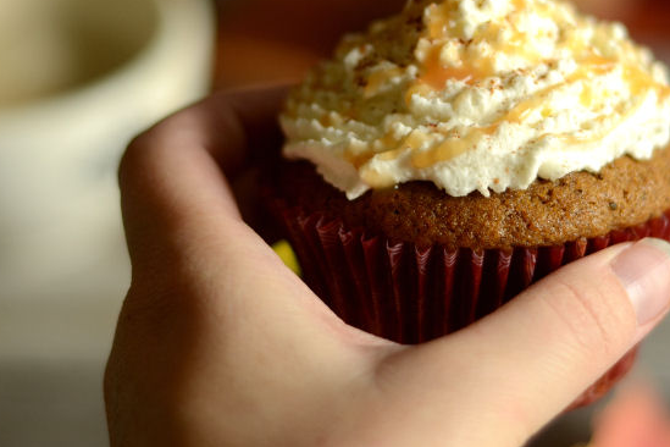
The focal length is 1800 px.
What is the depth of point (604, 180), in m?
0.299
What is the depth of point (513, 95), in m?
0.293
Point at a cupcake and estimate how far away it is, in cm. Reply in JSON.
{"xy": [474, 156], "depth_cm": 28.9}
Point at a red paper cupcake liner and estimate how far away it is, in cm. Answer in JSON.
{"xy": [437, 276], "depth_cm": 30.2}
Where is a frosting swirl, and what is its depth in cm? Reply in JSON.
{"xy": [481, 93], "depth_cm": 29.1}
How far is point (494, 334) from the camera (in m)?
0.267
